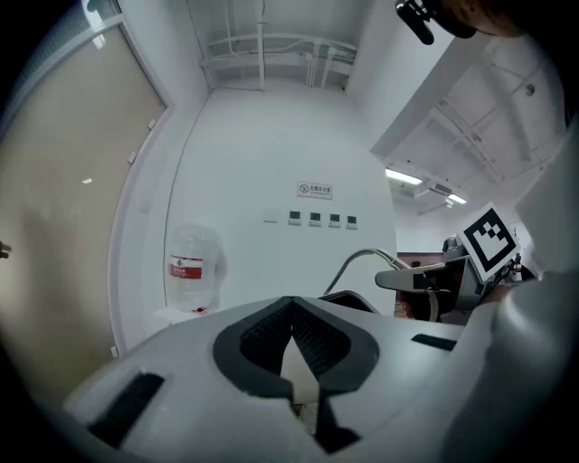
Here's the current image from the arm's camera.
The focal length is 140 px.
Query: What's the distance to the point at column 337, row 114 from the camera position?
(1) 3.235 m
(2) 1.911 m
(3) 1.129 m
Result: 3
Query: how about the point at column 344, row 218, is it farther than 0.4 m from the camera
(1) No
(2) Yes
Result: 2
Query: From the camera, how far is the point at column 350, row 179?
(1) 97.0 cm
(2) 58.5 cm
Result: 1
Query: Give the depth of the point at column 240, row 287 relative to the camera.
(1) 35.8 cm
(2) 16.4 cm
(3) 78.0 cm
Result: 3
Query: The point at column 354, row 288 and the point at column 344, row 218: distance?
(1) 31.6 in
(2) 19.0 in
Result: 2
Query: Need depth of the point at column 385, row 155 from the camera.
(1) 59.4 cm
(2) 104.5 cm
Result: 2
